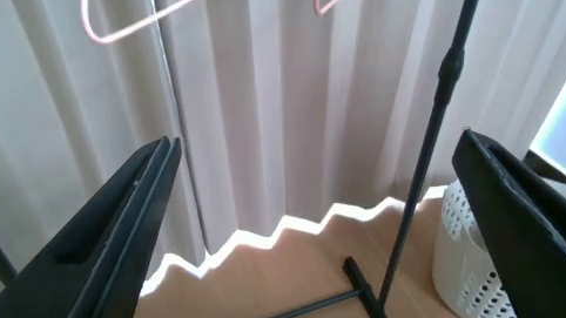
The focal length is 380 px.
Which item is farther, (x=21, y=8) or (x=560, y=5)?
(x=560, y=5)

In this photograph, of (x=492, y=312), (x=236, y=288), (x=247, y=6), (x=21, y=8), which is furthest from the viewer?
(x=236, y=288)

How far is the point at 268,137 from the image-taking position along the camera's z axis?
107.3cm

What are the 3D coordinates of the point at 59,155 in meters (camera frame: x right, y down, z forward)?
(-0.520, -0.008, 0.891)

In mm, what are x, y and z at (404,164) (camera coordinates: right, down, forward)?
(437, 21, 1375)

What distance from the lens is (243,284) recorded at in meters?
1.22

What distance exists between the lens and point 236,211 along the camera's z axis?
49.14 inches

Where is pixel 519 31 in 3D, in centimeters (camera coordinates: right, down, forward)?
(70.9, -38.4, 113.4)

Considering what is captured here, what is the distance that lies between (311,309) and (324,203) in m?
0.35

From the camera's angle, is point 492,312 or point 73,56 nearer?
point 73,56

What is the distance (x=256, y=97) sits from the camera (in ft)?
3.16

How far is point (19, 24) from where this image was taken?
2.313 ft

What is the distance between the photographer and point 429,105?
47.53 inches

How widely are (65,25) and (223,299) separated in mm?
858

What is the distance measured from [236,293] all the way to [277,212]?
29.3 cm

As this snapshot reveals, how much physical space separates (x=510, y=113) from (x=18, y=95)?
149.3cm

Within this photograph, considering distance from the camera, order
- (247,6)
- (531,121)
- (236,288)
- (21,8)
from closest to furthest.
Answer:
1. (21,8)
2. (247,6)
3. (236,288)
4. (531,121)

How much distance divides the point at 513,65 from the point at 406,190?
556 mm

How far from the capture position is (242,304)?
3.834ft

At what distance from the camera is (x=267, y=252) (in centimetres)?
131.5

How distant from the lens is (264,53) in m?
0.92

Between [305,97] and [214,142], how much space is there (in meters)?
0.28

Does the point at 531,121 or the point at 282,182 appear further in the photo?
the point at 531,121
